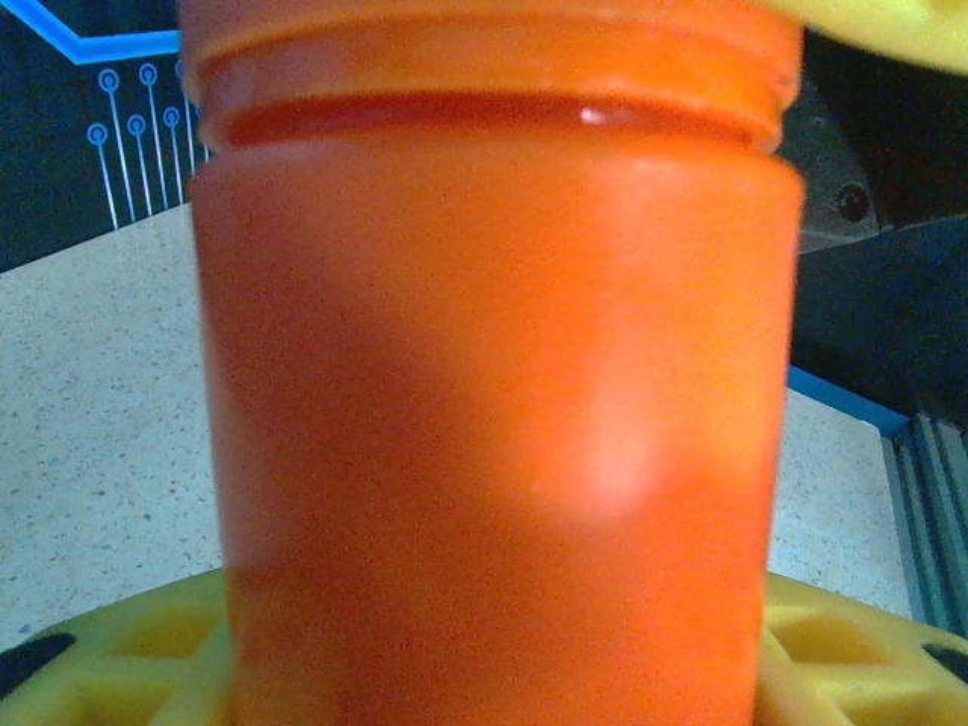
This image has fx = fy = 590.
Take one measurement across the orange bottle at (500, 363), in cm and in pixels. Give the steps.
True size ≈ 5.3 cm
Opposite edges: (206, 363), (787, 363)
Apparent size = 787 − 206 = 581 px
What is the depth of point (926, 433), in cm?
57.6
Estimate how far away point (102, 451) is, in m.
0.354
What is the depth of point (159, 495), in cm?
34.1
